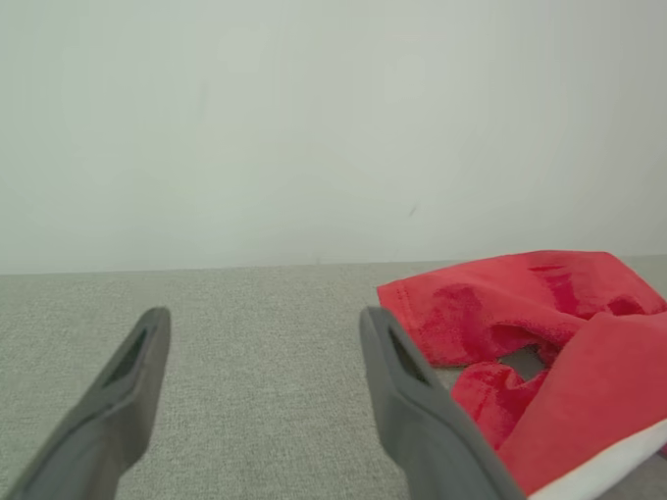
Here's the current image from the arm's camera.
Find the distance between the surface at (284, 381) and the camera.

I'd estimate 0.26 meters.

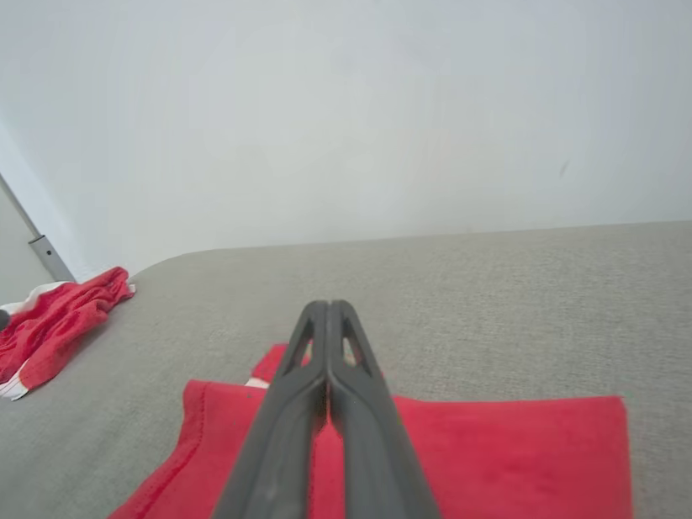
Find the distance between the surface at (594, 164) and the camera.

I'd estimate 0.46 meters.

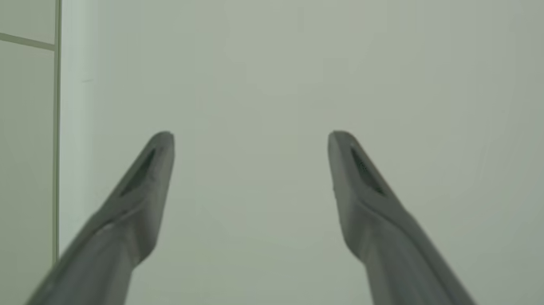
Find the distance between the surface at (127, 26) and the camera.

I'd estimate 0.65 meters.

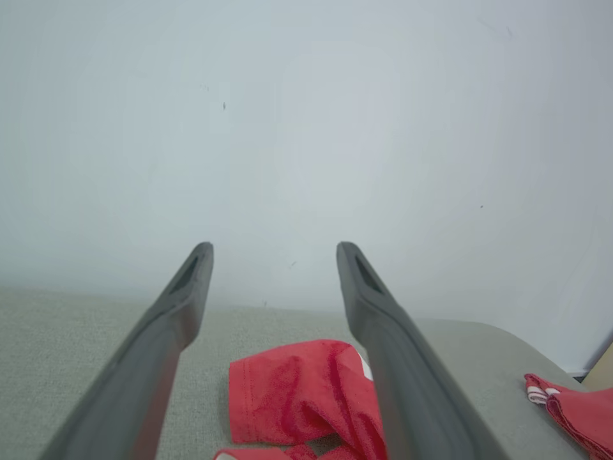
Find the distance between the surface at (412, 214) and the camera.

I'd estimate 0.61 meters.

